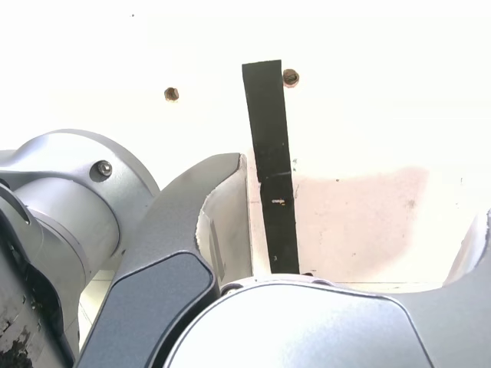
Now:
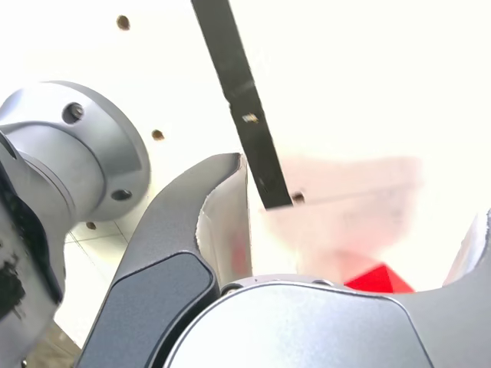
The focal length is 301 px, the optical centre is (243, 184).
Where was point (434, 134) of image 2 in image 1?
[445, 243]
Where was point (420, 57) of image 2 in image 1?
[448, 179]
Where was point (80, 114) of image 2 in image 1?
[107, 171]
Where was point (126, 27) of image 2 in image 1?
[174, 98]
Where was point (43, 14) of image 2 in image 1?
[89, 69]
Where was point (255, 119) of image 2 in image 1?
[282, 202]
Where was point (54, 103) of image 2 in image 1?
[82, 158]
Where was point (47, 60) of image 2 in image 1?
[80, 110]
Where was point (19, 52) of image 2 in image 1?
[52, 98]
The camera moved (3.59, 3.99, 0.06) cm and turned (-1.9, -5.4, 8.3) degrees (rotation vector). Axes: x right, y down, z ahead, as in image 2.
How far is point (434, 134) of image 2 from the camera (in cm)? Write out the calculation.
In image 1: (445, 243)
Lens distortion: small
Without the rotation = (445, 243) rotated by (1.9, 5.4, -8.3) degrees = (494, 203)
Disparity in y = 203 − 134 = 69 px
Pixels from centre = 203 − 184 = 19 px
Depth = (focal length × move down − pixels from centre × move ahead) / disparity = (301 × 3.99 − 19 × 0.06) / 69 = (1200.99 − 1.14) / 69 = 1199.85 / 69 = 17.4 cm
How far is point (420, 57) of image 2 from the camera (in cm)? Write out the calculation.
In image 1: (448, 179)
Lens distortion: small
Without the rotation = (448, 179) rotated by (1.9, 5.4, -8.3) degrees = (489, 134)
Disparity in y = 134 − 57 = 77 px
Pixels from centre = 134 − 184 = -50 px
Depth = (focal length × move down − pixels from centre × move ahead) / disparity = (301 × 3.99 − (-50) × 0.06) / 77 = (1200.99 − (-3)) / 77 = 1203.99 / 77 = 15.6 cm
